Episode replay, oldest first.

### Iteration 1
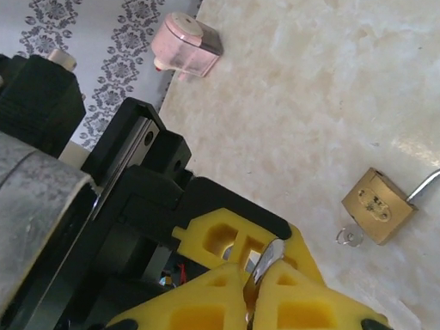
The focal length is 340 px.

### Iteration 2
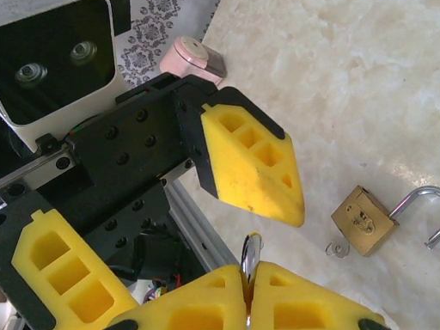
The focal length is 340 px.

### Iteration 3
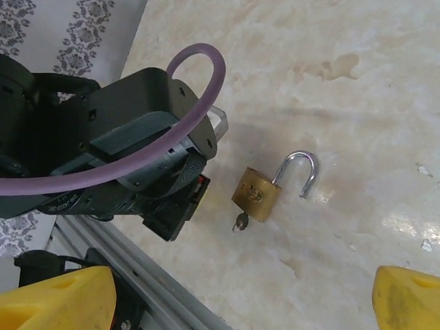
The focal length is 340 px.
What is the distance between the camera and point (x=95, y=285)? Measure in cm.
8.5 cm
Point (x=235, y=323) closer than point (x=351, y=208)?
nope
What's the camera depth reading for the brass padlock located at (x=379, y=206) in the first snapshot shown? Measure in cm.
24.9 cm
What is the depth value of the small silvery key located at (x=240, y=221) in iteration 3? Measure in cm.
35.5 cm
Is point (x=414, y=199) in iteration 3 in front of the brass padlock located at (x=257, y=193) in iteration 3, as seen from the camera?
yep
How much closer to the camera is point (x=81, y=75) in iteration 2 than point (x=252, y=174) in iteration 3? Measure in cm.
21.7 cm
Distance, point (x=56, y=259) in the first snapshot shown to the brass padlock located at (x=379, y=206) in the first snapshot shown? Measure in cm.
22.2 cm
